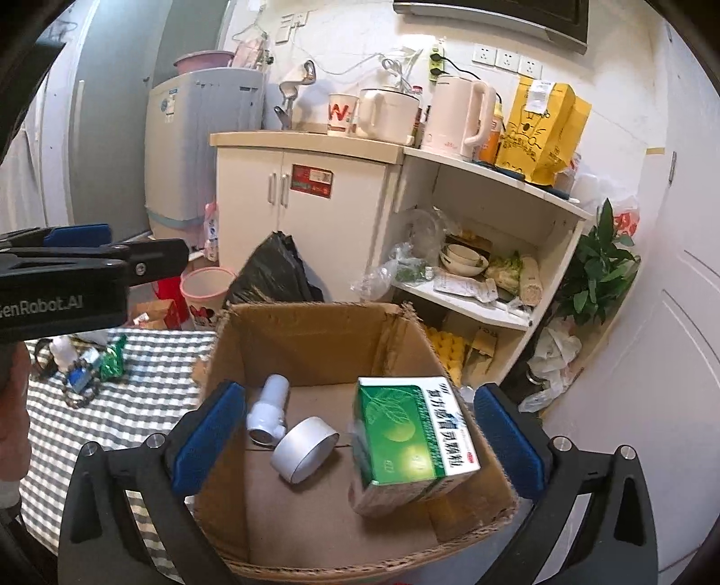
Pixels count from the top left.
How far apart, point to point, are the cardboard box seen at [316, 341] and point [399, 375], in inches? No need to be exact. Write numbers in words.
Five inches.
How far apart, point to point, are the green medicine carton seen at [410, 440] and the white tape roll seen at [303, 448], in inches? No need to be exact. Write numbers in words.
Five inches.
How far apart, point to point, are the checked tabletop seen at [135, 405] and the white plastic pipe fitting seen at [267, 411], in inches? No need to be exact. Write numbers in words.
Seven inches.
